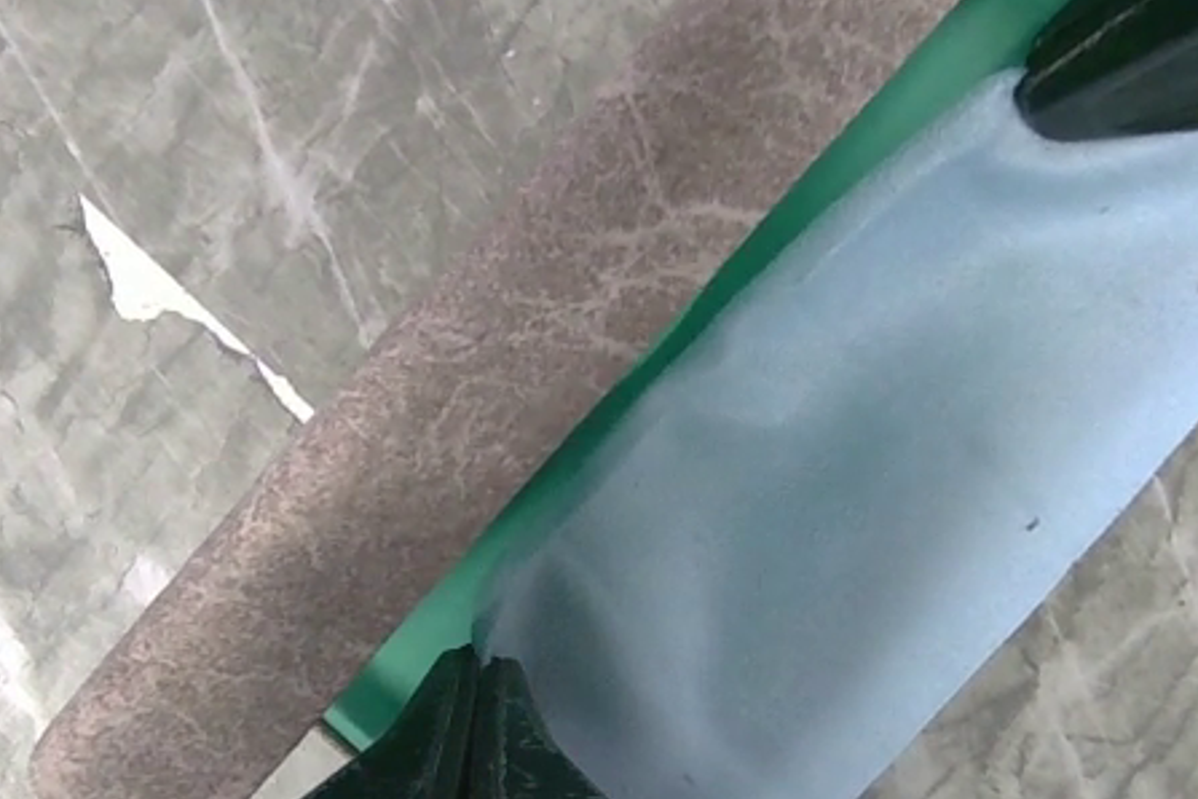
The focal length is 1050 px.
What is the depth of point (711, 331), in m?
0.157
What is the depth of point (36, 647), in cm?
17.2
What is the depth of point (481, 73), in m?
0.162
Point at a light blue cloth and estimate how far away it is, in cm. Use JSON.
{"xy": [837, 505], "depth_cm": 15.4}
